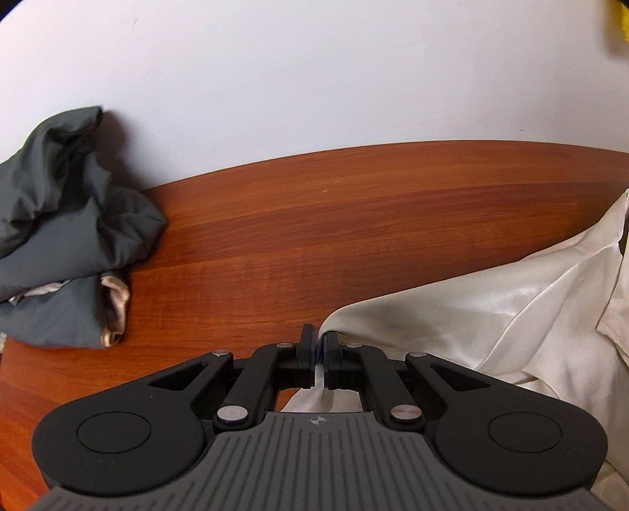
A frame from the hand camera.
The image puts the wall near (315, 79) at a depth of 0.336 meters.
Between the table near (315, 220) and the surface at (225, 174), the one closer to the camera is the table near (315, 220).
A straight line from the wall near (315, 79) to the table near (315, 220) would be 0.191 meters long.
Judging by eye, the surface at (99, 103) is 0.281 meters from the camera.
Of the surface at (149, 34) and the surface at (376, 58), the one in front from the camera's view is the surface at (149, 34).
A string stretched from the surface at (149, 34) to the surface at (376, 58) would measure 0.294 meters.
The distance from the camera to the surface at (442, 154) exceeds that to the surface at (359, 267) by 0.096 meters.
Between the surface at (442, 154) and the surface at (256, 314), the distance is 0.343 meters.
